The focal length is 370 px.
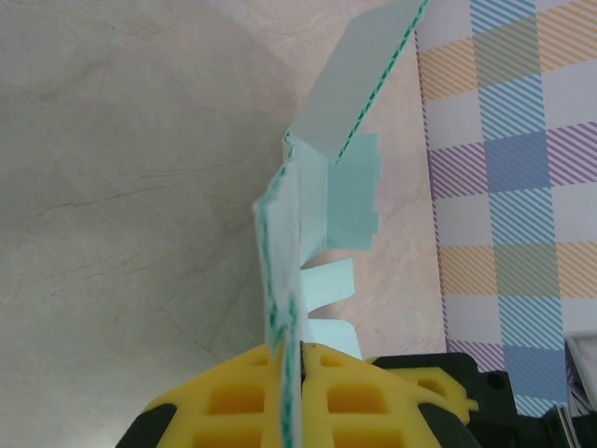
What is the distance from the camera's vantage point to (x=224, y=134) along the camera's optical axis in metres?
0.230

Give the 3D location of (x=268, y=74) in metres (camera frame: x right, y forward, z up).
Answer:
(-0.019, 0.271, 0.112)

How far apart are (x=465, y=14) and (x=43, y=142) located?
682 mm

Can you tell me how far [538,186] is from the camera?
576mm

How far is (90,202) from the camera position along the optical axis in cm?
16.1

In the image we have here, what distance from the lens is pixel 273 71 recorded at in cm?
27.6

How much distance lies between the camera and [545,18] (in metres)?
0.548

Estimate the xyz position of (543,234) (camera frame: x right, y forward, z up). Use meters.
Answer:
(0.400, 0.580, -0.015)

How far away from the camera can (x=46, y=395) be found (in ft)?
0.467

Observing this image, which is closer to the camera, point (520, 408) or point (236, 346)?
point (236, 346)

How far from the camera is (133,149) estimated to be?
179 mm

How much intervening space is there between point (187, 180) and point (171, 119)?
0.034 m

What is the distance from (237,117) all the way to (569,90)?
1.825 ft

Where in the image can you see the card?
[312,206]

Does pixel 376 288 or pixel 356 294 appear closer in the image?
pixel 356 294

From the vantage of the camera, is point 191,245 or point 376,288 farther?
point 376,288

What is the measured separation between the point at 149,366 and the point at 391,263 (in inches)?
12.72

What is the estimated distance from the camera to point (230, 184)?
23.2 centimetres
